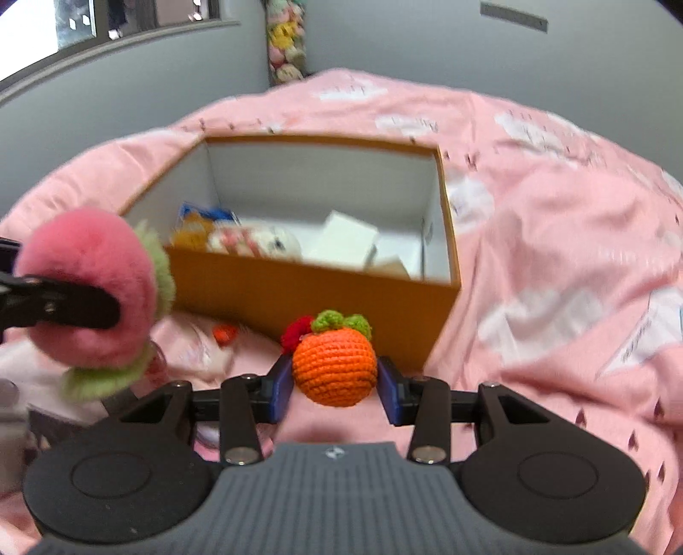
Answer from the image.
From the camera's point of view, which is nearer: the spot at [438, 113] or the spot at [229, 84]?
The spot at [438, 113] is nearer.
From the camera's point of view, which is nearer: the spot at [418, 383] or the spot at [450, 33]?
The spot at [418, 383] is nearer.
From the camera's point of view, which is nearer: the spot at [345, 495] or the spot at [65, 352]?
The spot at [345, 495] is nearer.
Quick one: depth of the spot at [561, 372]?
About 7.5 inches from the camera.
